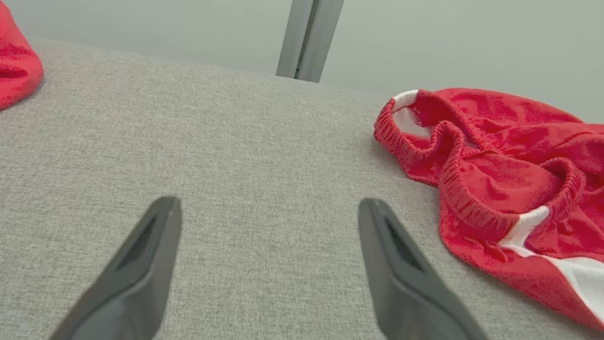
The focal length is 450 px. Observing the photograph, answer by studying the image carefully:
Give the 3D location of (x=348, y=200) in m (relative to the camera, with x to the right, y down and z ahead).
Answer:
(0.029, 0.019, 0.279)

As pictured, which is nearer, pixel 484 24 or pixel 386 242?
pixel 386 242

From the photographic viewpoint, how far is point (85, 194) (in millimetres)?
226

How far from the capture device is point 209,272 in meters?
0.208

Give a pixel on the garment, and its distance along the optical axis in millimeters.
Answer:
(582, 220), 278 millimeters

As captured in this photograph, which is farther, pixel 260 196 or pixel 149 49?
pixel 149 49

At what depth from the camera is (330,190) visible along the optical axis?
0.282 meters

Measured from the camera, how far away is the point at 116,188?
236 millimetres

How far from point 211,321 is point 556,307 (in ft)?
0.593

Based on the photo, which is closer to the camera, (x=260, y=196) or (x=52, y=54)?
(x=260, y=196)

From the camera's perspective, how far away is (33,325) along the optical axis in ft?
0.538

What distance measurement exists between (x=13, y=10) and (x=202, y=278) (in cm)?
62.4

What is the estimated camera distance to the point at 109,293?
2.85 inches

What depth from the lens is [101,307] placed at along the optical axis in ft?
0.229

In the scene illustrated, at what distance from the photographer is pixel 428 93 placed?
32.9 centimetres

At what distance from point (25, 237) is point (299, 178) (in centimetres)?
16.0

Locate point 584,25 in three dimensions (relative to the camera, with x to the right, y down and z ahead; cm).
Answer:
(47.4, -24.2, 79.0)

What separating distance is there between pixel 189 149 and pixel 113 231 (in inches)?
3.38
